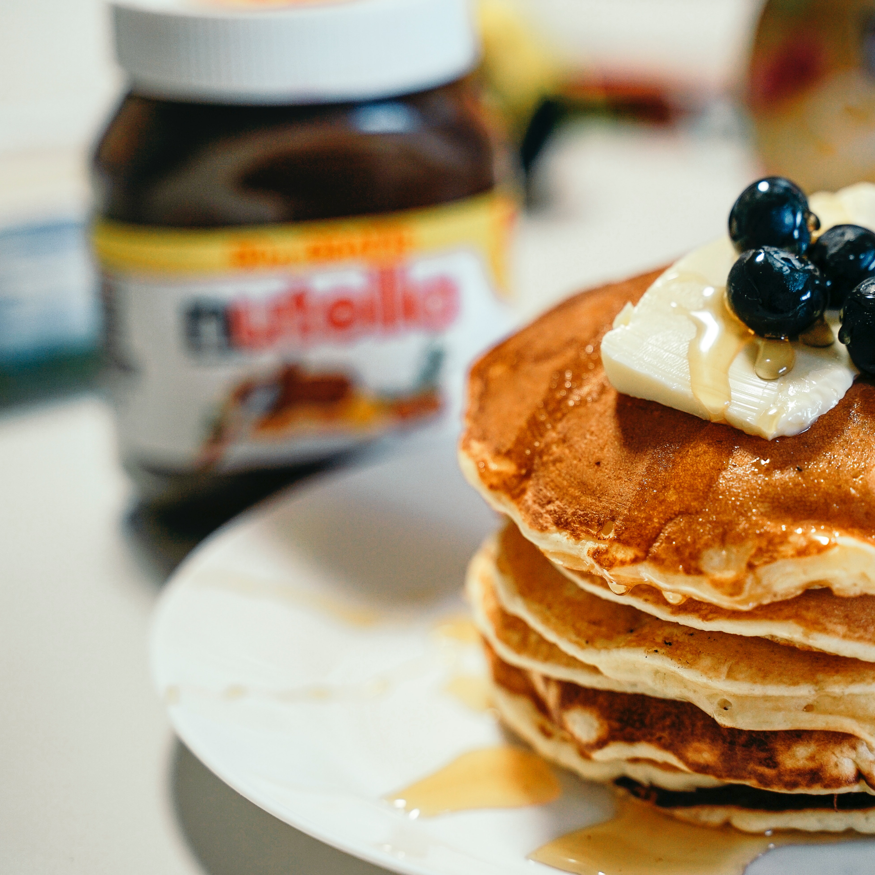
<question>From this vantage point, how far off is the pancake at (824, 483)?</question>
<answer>11.2 in</answer>
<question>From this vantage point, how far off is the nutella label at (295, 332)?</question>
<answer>15.7 in</answer>
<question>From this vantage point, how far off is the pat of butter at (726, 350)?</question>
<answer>11.8 in</answer>
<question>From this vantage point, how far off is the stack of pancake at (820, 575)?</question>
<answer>11.0 in</answer>
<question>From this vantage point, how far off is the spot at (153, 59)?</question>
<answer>14.9 in</answer>
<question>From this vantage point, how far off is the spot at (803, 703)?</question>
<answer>11.7 in</answer>
